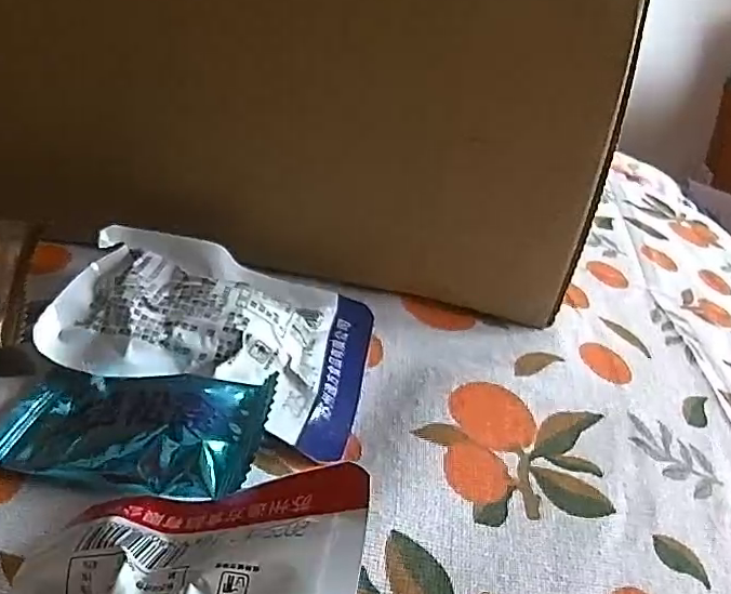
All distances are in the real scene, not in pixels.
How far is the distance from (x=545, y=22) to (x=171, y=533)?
0.160 meters

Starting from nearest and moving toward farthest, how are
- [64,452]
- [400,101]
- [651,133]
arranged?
[64,452], [400,101], [651,133]

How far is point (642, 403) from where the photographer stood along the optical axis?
0.682ft

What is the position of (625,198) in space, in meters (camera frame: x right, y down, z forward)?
(0.155, -0.063, 0.369)

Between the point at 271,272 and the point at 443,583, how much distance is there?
0.400 ft

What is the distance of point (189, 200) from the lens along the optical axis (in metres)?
0.207

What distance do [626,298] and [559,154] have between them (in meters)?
0.098

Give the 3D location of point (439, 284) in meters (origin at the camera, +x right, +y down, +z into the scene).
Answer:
(0.025, -0.005, 0.220)

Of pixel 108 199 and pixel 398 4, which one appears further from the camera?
pixel 108 199

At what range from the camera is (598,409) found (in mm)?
199

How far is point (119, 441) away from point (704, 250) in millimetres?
327

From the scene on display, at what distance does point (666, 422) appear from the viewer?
0.203 meters

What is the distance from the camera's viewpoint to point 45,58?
0.178 meters

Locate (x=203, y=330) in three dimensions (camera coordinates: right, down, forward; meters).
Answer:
(-0.041, 0.008, 0.166)

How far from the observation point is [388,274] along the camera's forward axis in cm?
21.9

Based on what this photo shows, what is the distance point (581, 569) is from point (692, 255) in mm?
237

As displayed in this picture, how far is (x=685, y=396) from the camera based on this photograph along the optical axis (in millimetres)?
218

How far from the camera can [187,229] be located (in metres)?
0.214

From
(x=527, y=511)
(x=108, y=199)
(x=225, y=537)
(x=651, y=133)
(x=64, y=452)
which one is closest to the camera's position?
(x=225, y=537)

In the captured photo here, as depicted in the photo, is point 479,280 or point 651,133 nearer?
point 479,280

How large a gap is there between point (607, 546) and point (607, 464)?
30mm

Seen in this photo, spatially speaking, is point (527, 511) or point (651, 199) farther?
point (651, 199)

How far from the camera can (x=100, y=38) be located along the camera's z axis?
0.175 metres
